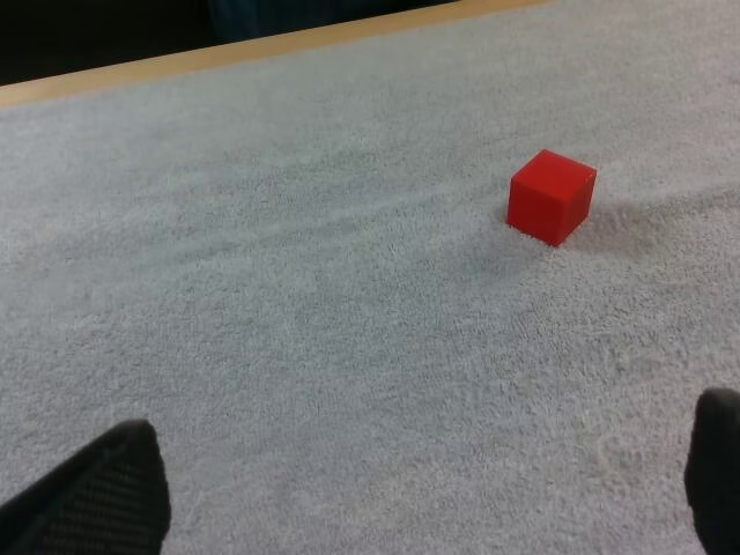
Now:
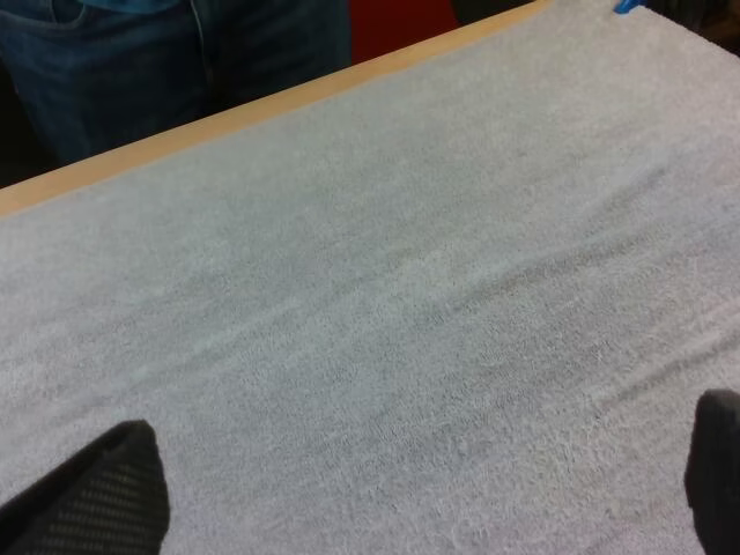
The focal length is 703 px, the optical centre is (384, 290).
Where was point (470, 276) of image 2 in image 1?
[655, 191]
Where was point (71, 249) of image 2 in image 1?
[226, 111]
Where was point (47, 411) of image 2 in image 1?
[173, 247]
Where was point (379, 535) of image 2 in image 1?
[506, 432]
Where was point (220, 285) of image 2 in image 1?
[368, 162]
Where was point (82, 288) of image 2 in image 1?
[230, 146]
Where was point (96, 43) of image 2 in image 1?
out of view
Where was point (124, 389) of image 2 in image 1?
[252, 240]
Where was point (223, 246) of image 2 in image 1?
[379, 128]
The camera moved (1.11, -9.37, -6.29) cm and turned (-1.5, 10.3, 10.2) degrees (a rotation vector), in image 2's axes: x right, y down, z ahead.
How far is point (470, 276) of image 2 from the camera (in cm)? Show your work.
In image 1: (655, 191)
Lens distortion: small
With the camera's turn undone = (655, 191) rotated by (1.5, -10.3, -10.2) degrees = (497, 144)
Shift in y = 144 - 276 = -132 px
Pixels from centre = 144 - 290 = -146 px
Depth = (focal length × move down - pixels from centre × move ahead) / shift = (703 × (-9.37) - (-146) × (-6.29)) / (-132) = (-6587.11 - 918.34) / (-132) = -7505.45 / (-132) = 56.9 cm
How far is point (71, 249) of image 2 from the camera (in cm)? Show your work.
In image 1: (226, 111)
Lens distortion: small
With the camera's turn undone = (226, 111) rotated by (1.5, -10.3, -10.2) degrees = (51, 124)
Shift in y = 124 - 249 = -125 px
Pixels from centre = 124 - 290 = -166 px
Depth = (focal length × move down - pixels from centre × move ahead) / shift = (703 × (-9.37) - (-166) × (-6.29)) / (-125) = (-6587.11 - 1044.14) / (-125) = -7631.25 / (-125) = 61.0 cm
